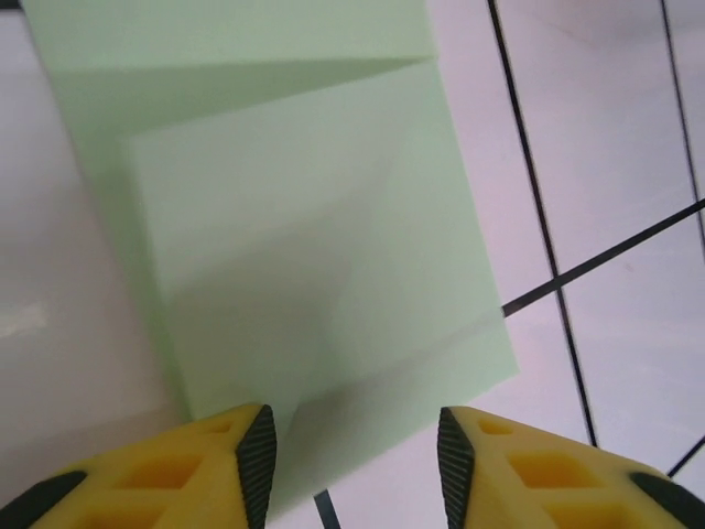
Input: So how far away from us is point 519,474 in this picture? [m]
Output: roughly 0.069 meters
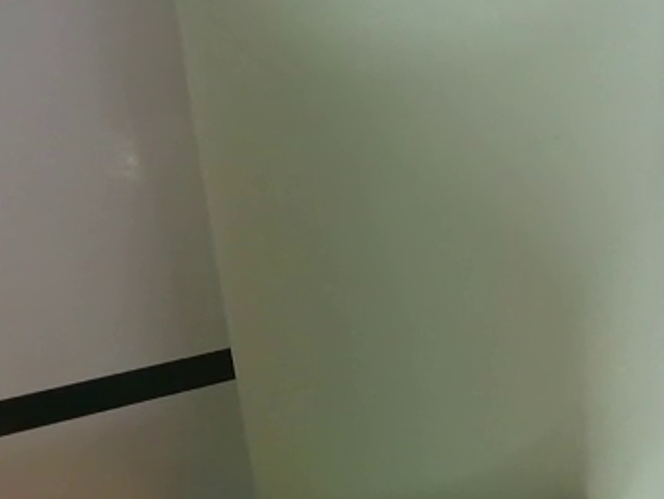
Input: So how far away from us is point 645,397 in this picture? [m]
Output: roughly 0.117 meters
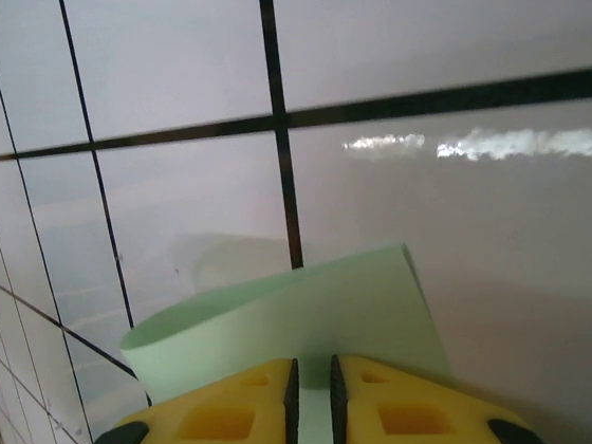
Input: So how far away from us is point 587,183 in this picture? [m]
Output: roughly 0.055 meters
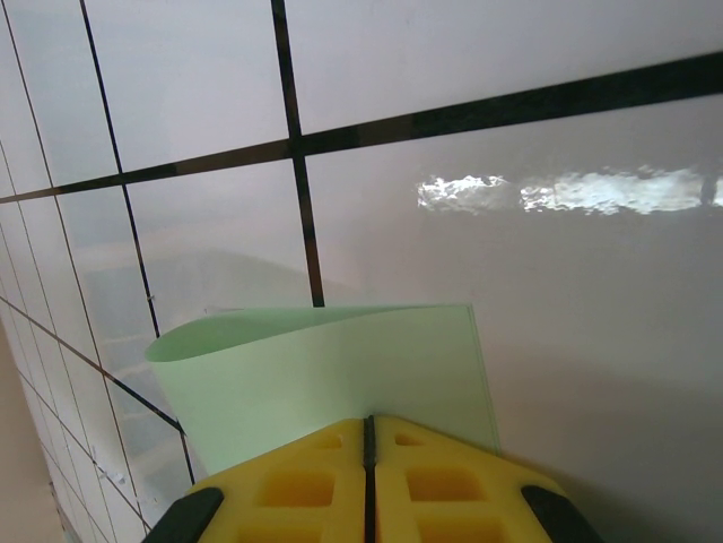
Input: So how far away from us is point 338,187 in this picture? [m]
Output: roughly 0.084 meters
